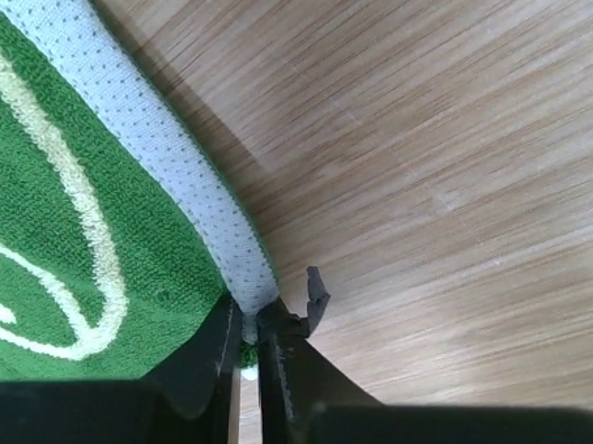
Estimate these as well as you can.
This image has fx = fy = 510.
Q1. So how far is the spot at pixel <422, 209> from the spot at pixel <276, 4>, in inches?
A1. They're about 2 inches apart.

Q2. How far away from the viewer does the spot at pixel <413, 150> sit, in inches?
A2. 4 inches or so.

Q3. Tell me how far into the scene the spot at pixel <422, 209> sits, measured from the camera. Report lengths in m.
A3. The camera is 0.12 metres from the spot at pixel <422, 209>.

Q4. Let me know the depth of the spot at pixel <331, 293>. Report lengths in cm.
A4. That's 14 centimetres.

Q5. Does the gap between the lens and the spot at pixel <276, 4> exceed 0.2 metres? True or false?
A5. False.

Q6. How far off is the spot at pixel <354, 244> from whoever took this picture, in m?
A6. Around 0.13 metres.

